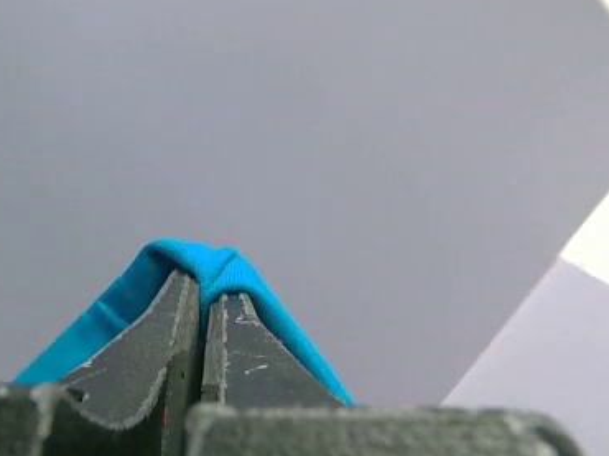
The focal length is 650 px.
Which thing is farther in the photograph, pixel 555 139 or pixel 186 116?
pixel 555 139

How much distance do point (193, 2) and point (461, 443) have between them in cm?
80.6

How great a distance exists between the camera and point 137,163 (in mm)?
822

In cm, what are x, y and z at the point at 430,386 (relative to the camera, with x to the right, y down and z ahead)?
(21.5, 27.2, 115.0)

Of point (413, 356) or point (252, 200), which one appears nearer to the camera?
point (252, 200)

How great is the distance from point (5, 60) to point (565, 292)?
946 mm

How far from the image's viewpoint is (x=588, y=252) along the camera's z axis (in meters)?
1.312

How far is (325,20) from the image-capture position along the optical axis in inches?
33.21

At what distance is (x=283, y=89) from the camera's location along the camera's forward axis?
857 mm

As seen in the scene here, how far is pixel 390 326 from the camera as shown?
3.501ft

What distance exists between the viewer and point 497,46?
0.955 m

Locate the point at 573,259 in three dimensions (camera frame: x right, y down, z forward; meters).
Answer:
(0.513, 0.059, 1.293)

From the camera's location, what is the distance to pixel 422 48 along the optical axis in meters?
0.911

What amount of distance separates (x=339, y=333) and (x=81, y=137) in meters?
0.501

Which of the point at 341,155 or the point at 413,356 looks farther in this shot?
the point at 413,356

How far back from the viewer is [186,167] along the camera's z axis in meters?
0.847

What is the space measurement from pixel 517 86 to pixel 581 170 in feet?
0.689
